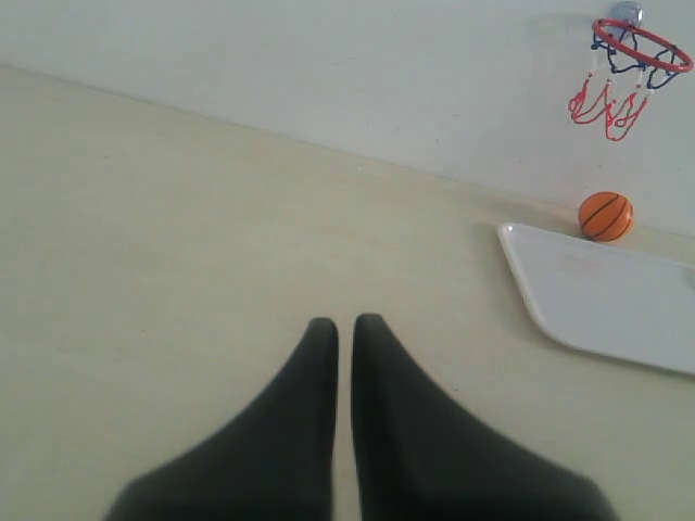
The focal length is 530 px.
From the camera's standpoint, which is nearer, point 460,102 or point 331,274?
point 331,274

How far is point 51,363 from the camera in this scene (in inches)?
12.53

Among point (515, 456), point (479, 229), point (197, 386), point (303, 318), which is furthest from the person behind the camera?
point (479, 229)

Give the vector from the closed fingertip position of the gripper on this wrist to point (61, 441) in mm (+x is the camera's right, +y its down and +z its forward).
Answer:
(-149, 74, 161)

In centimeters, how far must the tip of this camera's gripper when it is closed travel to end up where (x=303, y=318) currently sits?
28.9

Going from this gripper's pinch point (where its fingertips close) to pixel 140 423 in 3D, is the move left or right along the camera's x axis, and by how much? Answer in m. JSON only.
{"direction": "left", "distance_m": 0.115}

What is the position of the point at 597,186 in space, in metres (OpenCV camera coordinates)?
(0.326, -0.065, 0.695)

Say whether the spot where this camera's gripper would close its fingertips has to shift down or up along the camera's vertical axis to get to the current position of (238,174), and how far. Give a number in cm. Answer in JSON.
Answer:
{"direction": "up", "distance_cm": 9.8}

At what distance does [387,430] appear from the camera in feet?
0.233

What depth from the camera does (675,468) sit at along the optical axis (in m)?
0.372

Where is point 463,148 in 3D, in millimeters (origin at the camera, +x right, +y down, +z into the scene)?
(149, -111, 676)

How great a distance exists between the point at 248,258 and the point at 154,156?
18.9 centimetres

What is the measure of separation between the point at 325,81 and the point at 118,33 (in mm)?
241

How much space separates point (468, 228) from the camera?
59.7 cm

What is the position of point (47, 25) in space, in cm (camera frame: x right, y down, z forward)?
(-34.2, -24.2, 62.0)

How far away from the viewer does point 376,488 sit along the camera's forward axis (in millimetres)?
77

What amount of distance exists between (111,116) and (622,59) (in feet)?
1.892

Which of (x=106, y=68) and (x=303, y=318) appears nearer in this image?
(x=303, y=318)

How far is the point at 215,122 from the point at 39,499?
0.496 m

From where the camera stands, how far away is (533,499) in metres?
0.051

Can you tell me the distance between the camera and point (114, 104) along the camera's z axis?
0.638m

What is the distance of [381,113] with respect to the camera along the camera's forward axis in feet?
2.150

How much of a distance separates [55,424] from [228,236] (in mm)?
216

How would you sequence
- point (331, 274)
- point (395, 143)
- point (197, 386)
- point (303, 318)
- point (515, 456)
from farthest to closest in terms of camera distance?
1. point (395, 143)
2. point (331, 274)
3. point (303, 318)
4. point (197, 386)
5. point (515, 456)

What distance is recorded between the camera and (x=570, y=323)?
48.6 cm

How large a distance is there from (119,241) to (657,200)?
64.9 centimetres

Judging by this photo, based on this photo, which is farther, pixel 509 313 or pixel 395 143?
pixel 395 143
